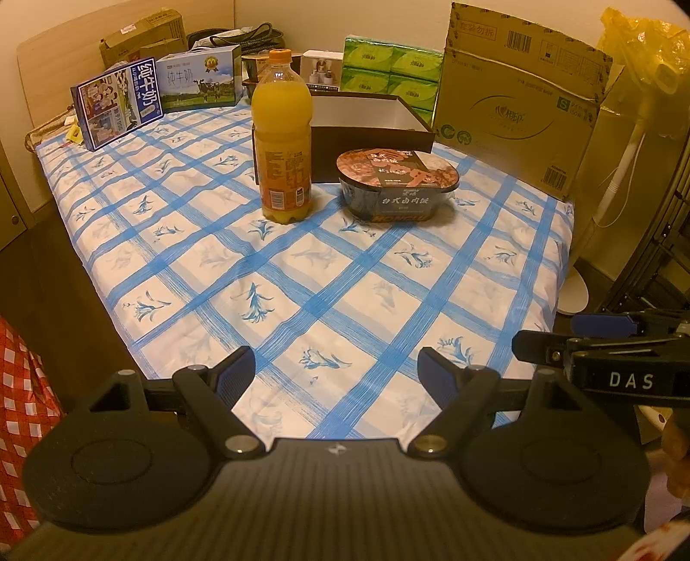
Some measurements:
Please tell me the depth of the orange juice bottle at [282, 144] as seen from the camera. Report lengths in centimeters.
42.2 centimeters from the camera.
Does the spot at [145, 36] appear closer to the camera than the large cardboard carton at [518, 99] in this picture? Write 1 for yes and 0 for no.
0
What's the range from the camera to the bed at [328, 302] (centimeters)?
It's 41.4 centimeters away.
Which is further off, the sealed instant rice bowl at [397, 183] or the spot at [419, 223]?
I think the spot at [419, 223].
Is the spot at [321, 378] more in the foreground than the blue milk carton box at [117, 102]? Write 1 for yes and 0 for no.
1
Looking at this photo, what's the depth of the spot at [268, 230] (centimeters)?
About 50.3 centimeters.
